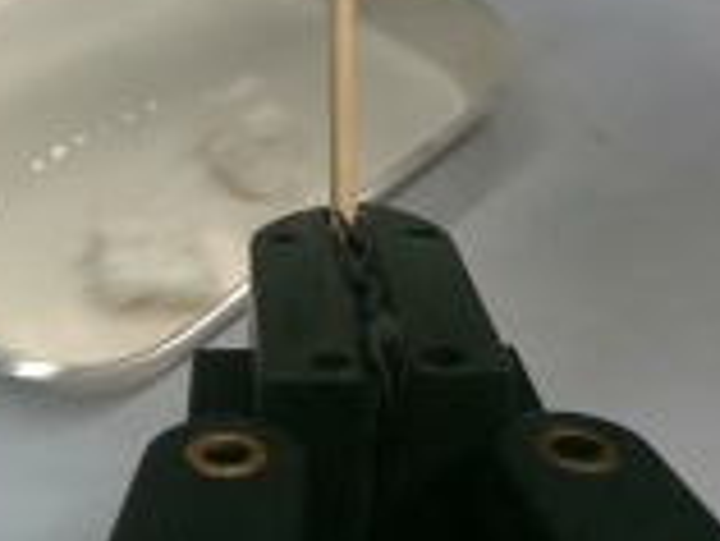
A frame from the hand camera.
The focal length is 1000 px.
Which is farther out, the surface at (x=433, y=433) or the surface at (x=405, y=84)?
surface at (x=405, y=84)
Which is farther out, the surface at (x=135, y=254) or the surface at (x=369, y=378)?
surface at (x=135, y=254)
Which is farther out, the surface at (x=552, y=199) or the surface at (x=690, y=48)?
surface at (x=690, y=48)
